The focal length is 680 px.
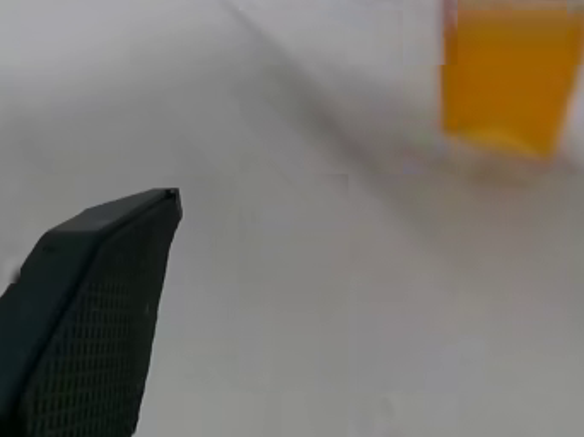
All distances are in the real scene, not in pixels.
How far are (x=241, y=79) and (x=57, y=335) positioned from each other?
1.014ft

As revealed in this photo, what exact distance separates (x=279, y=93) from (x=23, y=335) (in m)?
0.300

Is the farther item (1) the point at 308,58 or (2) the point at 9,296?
(1) the point at 308,58

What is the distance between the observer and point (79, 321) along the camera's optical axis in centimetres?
7.1

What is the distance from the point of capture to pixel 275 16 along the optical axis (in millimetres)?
406

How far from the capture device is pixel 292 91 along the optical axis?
14.04 inches

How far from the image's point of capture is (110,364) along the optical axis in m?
0.078

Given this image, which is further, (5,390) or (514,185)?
(514,185)

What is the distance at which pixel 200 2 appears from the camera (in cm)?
41.4

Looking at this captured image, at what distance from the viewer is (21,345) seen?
6.5 cm

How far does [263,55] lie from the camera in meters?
0.378

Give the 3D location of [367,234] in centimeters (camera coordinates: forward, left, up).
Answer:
(29.1, -3.3, -0.7)

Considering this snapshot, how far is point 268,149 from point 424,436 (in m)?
0.153

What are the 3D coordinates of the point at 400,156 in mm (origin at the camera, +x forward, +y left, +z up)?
(322, -53, 30)

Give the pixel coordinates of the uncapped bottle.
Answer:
[513,65]

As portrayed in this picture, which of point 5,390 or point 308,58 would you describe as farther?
point 308,58

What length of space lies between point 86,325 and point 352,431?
0.175 metres

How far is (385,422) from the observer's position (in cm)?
23.3
